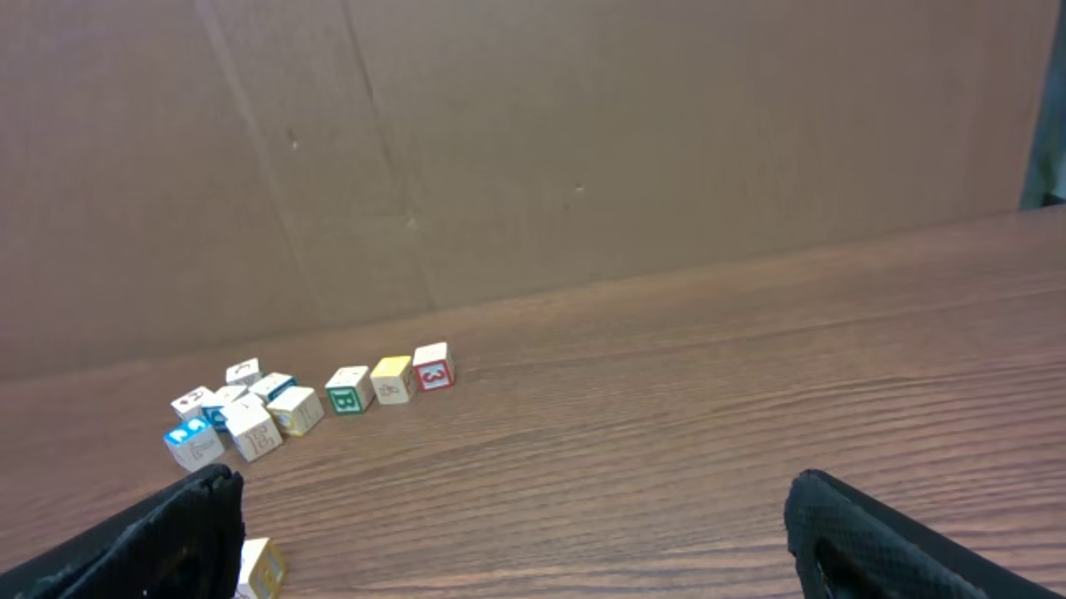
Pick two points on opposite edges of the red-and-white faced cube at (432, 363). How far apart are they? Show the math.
Actual size: about 3.9 cm
Edges: (429, 347), (438, 389)
Apparent size = sqrt((438 - 429)^2 + (389 - 347)^2) = 43 px
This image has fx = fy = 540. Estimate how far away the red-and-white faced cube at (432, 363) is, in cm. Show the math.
Distance = focal length * actual size / apparent size = 540 * 3.9 / 43 = 49.0 cm
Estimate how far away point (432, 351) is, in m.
0.492
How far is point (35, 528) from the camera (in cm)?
42.3
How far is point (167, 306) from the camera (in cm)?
68.3
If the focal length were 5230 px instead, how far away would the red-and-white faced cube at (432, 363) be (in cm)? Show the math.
Distance = focal length * actual size / apparent size = 5230 * 3.9 / 43 = 474.3 cm
